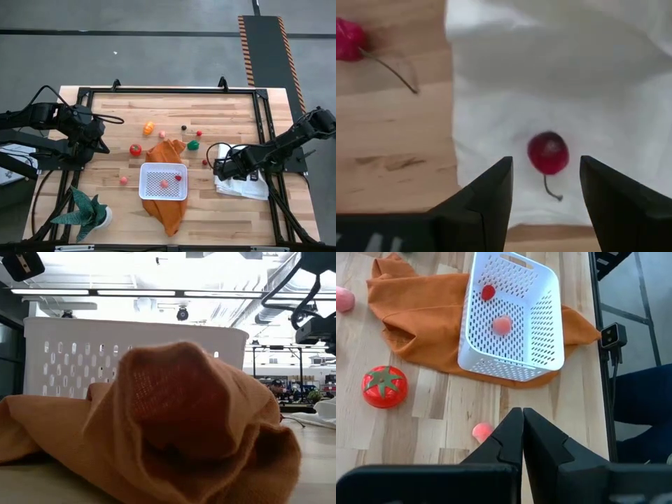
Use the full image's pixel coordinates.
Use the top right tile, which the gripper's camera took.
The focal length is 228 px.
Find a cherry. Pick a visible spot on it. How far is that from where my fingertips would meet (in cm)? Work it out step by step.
Where the fingertips would meet: at (550, 165), depth ≈ 10.9 cm
Cherry: at (547, 152), depth ≈ 12.2 cm
Ahead = object depth - fingertip depth = 12.2 - 10.9 = 1.3 cm
Right of the fingertips ≈ 0.0 cm
Down from the fingertips ≈ -0.5 cm
Distance = sqrt(ahead^2 + right^2 + down^2) = sqrt(1.3^2 + 0.0^2 + (-0.5)^2) = 1.4 cm
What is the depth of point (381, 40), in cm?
12.8
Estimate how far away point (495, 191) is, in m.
0.07
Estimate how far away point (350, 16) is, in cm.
12.4
